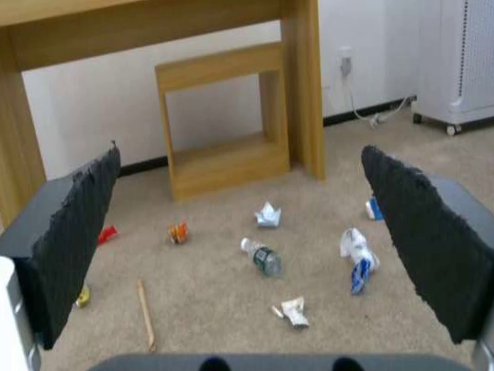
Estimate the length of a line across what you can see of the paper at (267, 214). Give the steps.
True size ≈ 9.9 cm
Edge pixels: (255, 213), (280, 215)
Size in pixels = √((280 - 255)² + (215 - 213)²) = 25 px
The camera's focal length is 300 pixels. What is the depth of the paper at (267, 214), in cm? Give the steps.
Distance from the camera = focal length · true size / size in pixels = 300 · 9.9 / 25 = 118.8 cm
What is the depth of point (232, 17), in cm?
148.2
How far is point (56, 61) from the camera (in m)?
1.40
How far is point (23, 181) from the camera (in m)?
1.29
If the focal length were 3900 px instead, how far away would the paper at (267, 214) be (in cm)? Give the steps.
Distance from the camera = focal length · true size / size in pixels = 3900 · 9.9 / 25 = 1544.4 cm
